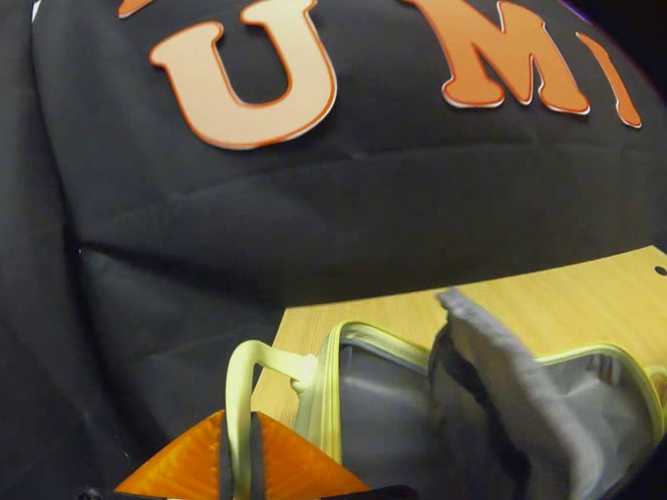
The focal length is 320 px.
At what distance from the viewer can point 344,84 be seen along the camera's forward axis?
1.573 feet

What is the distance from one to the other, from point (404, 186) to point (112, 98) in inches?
24.06

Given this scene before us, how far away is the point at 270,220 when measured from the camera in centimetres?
60.5

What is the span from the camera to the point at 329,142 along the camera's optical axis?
1.740 ft

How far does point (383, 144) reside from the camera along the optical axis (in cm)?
53.1

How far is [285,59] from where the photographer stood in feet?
1.49

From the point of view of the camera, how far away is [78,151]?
0.50 m

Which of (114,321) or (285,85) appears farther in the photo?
(114,321)

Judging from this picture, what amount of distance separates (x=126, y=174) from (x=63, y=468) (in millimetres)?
756

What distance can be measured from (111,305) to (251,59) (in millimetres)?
679

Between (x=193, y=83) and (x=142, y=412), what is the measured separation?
90.6cm

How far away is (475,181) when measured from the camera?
0.56 meters

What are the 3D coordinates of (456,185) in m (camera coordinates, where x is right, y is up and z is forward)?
(0.243, 0.140, 0.566)

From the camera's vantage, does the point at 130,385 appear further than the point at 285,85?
Yes

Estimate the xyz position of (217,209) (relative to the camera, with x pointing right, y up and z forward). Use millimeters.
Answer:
(-224, 95, 586)

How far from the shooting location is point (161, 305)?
2.137 ft

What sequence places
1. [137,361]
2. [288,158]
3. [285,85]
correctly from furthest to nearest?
[137,361], [288,158], [285,85]

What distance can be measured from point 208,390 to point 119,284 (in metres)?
0.39

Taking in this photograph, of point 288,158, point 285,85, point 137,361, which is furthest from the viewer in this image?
point 137,361

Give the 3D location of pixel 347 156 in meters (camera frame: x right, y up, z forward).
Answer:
(0.032, 0.187, 0.544)

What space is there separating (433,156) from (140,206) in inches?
23.47

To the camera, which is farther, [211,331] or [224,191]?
[211,331]

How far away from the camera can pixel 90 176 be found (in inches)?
20.82
